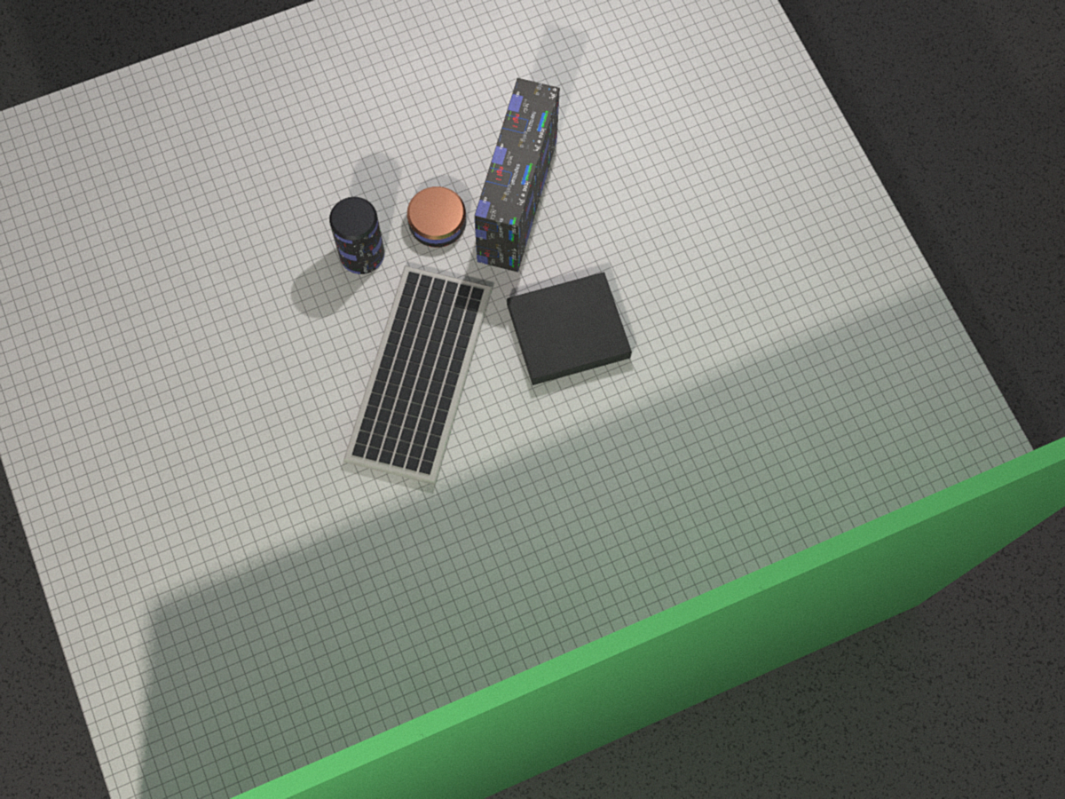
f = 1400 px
- What depth does the camera see the keyboard near [418, 375] at? Round it. Answer in a sentence.
- The estimated depth of the keyboard near [418, 375] from the camera is 2.0 m.
- Does the can near [357, 234] fall at a range of less than 1.2 m from the camera? Reply YES or NO.
- NO
- what depth is the spot at [640, 376] at
Round it. Answer in a sentence.
- Looking through the camera, the spot at [640, 376] is about 2.0 m away.
- Estimate the camera's range to the box near [568, 328]. Round it. Answer in a sentence.
- As far as I can tell, the box near [568, 328] is 2.0 m from the camera.
- Any idea how far the can near [357, 234] is from the keyboard near [418, 375]? Round it. Answer in a sentence.
- Measured in 3D, the distance from the can near [357, 234] to the keyboard near [418, 375] is 0.2 m.
